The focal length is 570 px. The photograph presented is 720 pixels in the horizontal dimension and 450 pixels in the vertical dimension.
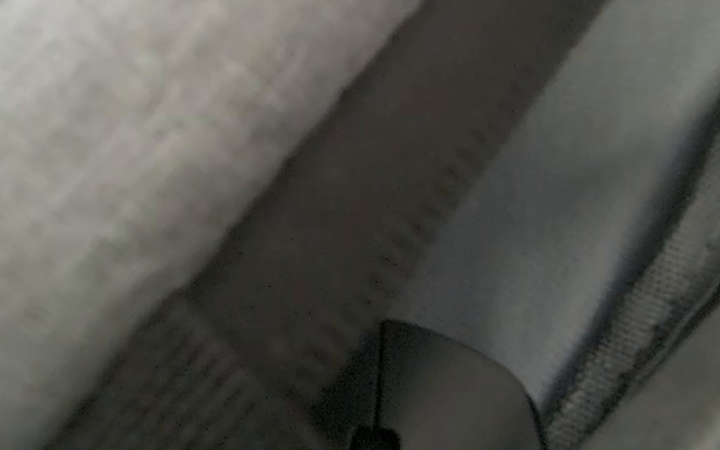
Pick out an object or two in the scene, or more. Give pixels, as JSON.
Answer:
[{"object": "bag", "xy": [105, 132]}, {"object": "dark mouse", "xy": [458, 416]}]

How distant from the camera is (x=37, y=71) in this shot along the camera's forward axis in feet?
0.17

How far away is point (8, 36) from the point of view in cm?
5.2

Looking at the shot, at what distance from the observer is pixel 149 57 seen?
0.165ft

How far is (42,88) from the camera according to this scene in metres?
0.05

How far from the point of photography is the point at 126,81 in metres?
0.05

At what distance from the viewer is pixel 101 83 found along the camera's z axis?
0.05 m
